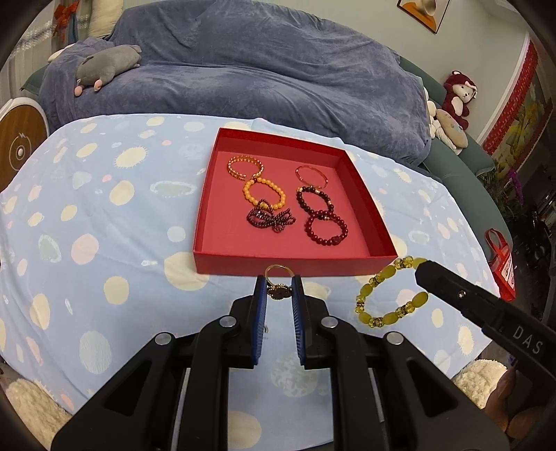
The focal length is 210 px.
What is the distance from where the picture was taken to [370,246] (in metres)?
0.297

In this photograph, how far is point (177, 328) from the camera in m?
0.176

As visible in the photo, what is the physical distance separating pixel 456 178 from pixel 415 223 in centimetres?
91.0

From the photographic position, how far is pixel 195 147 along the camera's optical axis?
0.354 m

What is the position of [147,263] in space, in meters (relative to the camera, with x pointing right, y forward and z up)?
(-0.147, 0.206, -0.043)

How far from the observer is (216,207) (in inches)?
11.00

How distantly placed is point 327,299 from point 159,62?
1.446 metres

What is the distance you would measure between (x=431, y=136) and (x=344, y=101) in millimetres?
746

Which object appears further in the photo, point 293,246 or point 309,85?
point 309,85

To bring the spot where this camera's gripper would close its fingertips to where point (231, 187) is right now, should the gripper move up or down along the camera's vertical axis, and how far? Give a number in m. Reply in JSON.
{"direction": "up", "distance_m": 0.091}

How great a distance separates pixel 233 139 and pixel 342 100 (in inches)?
35.12

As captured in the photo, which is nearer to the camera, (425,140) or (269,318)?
(269,318)

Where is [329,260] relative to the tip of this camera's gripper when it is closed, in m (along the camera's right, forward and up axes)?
(0.054, 0.086, -0.002)

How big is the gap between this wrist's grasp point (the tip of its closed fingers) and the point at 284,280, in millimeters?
101

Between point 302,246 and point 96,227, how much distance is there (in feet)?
0.928

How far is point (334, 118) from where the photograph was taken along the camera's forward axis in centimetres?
86.9

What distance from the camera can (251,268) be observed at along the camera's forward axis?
0.213 metres

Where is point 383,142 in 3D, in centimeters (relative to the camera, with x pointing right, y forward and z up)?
(55.1, 96.6, 43.3)

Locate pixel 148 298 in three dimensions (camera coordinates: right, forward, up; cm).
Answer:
(-13.5, 18.4, -7.7)

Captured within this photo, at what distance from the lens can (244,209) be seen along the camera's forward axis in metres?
0.291

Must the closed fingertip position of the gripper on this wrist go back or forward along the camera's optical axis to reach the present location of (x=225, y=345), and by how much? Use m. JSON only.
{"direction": "back", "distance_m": 0.062}

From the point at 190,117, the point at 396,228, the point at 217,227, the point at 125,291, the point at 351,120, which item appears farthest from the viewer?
the point at 351,120

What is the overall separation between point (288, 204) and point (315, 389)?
250 mm

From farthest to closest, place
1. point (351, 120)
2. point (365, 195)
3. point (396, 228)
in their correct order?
point (351, 120), point (396, 228), point (365, 195)

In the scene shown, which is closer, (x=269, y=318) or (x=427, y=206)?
(x=269, y=318)

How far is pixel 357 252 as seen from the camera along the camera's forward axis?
293mm

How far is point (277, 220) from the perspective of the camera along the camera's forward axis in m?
0.284
